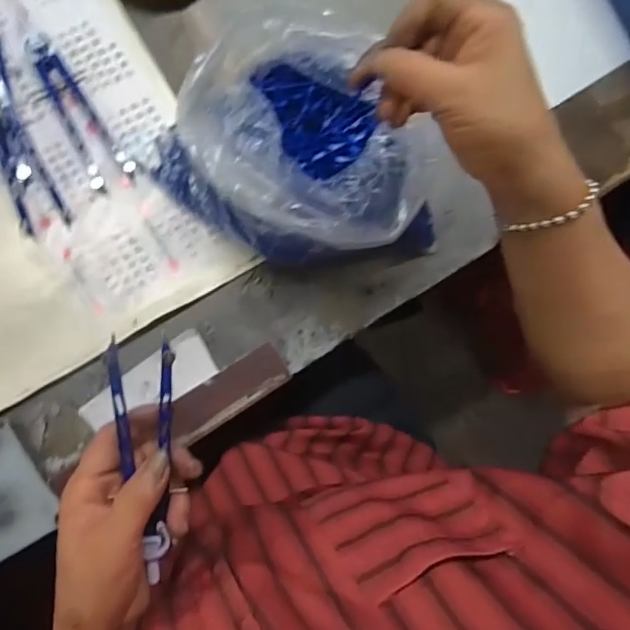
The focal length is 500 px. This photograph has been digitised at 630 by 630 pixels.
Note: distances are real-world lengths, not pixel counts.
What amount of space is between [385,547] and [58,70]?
430mm

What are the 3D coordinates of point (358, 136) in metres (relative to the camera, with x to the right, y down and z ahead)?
(0.033, -0.147, 0.424)

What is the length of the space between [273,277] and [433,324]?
708 millimetres

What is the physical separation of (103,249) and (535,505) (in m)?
0.348

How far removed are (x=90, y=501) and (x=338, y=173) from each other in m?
0.296

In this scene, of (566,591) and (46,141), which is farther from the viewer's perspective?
(46,141)

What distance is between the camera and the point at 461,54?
29.4cm

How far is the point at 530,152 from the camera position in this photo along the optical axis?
300 millimetres

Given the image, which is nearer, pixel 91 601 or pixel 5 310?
pixel 91 601

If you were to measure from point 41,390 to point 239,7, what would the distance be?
0.372 metres

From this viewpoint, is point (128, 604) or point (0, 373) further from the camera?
point (0, 373)

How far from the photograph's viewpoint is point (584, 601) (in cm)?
23.5

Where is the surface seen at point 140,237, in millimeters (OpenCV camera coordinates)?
(-148, -65, 403)

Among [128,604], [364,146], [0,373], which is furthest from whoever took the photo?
[364,146]

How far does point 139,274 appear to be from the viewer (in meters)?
0.397

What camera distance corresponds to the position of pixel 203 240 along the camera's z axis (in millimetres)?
417

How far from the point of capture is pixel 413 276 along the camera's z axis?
1.549ft

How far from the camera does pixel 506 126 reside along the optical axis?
29.7cm

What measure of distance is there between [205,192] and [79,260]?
0.117 meters

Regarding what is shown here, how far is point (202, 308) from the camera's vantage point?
41.0 cm

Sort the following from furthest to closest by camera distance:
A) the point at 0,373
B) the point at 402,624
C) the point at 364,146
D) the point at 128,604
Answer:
1. the point at 364,146
2. the point at 0,373
3. the point at 128,604
4. the point at 402,624

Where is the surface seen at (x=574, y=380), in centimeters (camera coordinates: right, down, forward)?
(18.8, 5.0, 39.5)

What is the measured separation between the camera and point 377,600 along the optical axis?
248 millimetres
